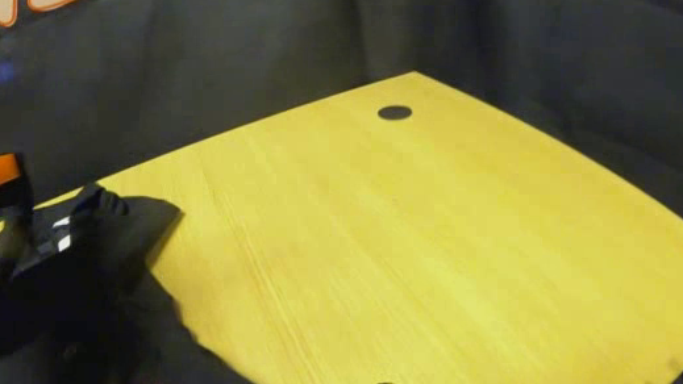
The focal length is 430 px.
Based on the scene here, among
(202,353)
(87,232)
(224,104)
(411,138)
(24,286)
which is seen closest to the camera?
(202,353)

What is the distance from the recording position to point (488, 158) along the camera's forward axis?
1.771ft

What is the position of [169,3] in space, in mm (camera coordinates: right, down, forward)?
(-260, -364, 615)

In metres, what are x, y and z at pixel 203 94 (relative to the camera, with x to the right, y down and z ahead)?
(-0.228, -0.197, 0.704)

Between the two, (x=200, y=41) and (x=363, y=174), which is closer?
(x=363, y=174)

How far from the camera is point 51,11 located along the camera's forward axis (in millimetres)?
538

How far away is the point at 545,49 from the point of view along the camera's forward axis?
2.564 ft

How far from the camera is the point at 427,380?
28.5 centimetres

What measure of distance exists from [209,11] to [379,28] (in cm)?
30.5

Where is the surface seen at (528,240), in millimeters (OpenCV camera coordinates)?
(189, 47, 406)

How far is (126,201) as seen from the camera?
1.771 feet

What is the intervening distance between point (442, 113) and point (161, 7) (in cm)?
48.8

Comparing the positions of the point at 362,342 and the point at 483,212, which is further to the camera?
the point at 483,212

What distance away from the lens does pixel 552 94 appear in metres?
0.821

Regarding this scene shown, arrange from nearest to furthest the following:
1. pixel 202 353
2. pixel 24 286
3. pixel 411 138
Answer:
pixel 202 353 < pixel 24 286 < pixel 411 138

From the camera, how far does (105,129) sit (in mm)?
671

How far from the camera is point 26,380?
0.275 metres

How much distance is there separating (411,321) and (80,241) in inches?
15.72

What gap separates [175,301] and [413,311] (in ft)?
0.721

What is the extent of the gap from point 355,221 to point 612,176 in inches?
13.34

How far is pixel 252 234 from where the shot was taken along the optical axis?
459mm

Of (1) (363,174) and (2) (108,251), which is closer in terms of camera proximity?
(2) (108,251)

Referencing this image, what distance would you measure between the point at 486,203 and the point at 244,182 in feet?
1.004
